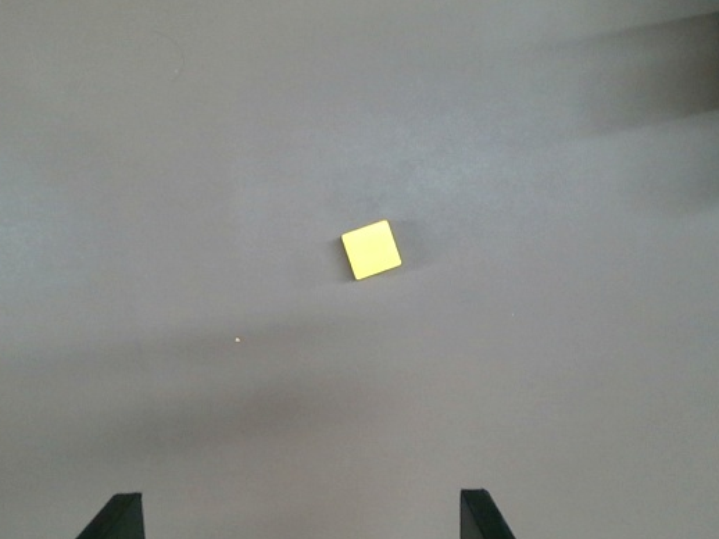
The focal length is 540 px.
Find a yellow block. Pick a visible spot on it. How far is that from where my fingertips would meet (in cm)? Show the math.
Where the fingertips would meet: at (302, 500), depth ~ 16.4 cm
Yellow block: at (369, 246), depth ~ 54.3 cm
Forward = object depth - fingertip depth = 54.3 - 16.4 = 37.9 cm
Right of the fingertips ~ 4.3 cm
Down from the fingertips ~ -11.9 cm
Straight-line distance = sqrt(forward**2 + right**2 + down**2) = sqrt(37.9**2 + 4.3**2 + (-11.9)**2) = 40.0 cm
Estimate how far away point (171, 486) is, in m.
0.631
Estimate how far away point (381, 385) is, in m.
0.609
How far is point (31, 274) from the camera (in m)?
0.602
